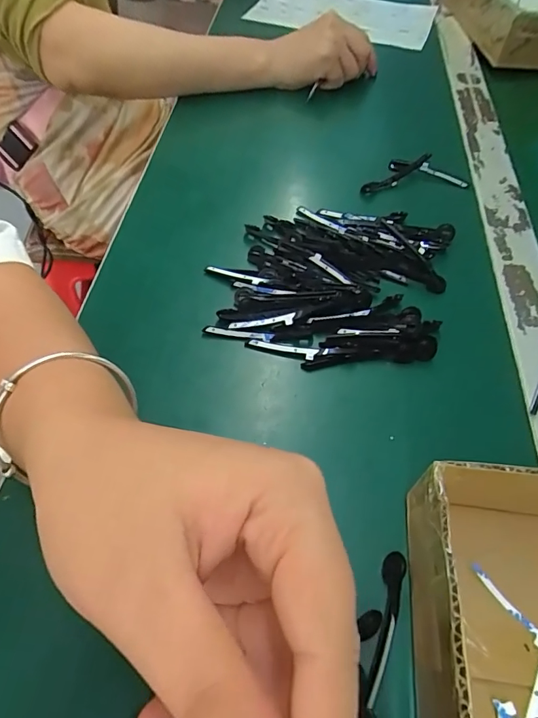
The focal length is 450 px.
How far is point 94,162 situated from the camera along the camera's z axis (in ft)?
2.13

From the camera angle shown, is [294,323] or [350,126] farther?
[350,126]

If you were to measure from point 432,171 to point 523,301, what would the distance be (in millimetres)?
153

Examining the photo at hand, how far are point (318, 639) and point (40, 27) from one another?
1.699 feet

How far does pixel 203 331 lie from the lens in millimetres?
303

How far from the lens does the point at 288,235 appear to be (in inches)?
13.88

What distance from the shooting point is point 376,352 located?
296 mm

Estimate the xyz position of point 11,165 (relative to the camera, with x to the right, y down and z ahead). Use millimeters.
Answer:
(-383, -287, 660)

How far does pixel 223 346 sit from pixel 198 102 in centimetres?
30.7

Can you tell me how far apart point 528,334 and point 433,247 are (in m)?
0.09

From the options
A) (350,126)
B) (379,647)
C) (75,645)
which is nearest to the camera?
(379,647)

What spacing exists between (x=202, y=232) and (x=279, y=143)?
154 mm

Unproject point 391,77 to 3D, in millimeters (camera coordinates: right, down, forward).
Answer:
(140, -322, 514)

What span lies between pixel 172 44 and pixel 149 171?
0.451 feet

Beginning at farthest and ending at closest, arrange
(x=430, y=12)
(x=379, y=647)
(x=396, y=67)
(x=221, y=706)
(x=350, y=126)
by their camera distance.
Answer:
(x=430, y=12)
(x=396, y=67)
(x=350, y=126)
(x=379, y=647)
(x=221, y=706)

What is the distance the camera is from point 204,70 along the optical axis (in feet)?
1.52

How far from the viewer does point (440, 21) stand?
601 mm

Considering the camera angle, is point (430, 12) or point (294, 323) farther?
point (430, 12)

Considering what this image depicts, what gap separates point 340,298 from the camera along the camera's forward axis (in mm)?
313

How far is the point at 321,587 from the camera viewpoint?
10.9 centimetres

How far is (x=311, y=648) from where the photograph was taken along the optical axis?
0.338 feet

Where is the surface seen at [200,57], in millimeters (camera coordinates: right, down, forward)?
(-69, -304, 450)

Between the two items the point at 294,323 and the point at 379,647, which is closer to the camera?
the point at 379,647
